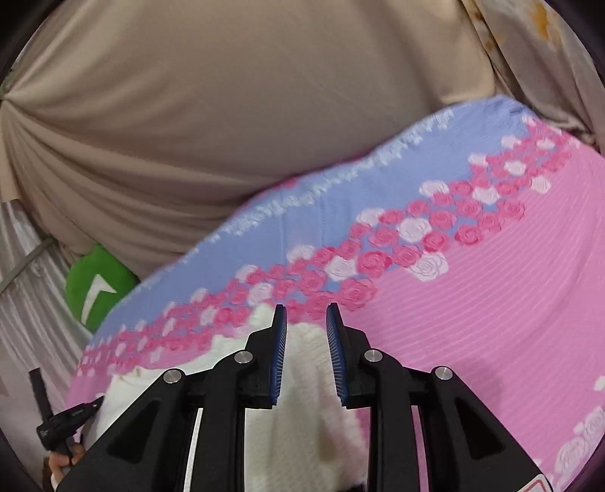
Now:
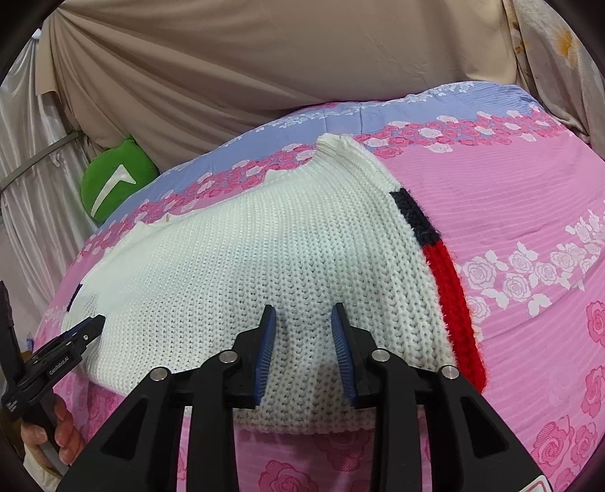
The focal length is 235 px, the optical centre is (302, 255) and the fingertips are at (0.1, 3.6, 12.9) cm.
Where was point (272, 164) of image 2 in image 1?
[224, 306]
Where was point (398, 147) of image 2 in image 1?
[370, 280]
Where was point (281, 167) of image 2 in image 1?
[232, 318]
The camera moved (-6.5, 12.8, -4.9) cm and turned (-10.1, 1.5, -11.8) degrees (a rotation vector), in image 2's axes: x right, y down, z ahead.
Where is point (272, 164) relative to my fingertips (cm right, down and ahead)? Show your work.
Same point in image 1: (224, 306)
Lens distortion: too large to triangulate
Depth by eye: about 33.0 cm
Right of the camera: about -4.5 cm
Down from the camera: about -13.6 cm
From the fingertips = (right, down, depth) - fingertips = (-4.5, -13.6, 33.0) - (0.1, 3.6, 12.9) = (-4.6, -17.2, 20.1) cm
Between the fingers? no
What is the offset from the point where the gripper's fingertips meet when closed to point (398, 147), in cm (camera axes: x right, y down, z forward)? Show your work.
Same point in image 1: (370, 280)
Lens distortion: too large to triangulate
Depth by eye: about 24.5 cm
Right of the camera: about 11.6 cm
Down from the camera: about -12.9 cm
From the fingertips = (right, down, depth) - fingertips = (11.6, -12.9, 24.5) - (0.1, 3.6, 12.9) = (11.5, -16.5, 11.6) cm
Between the fingers? no
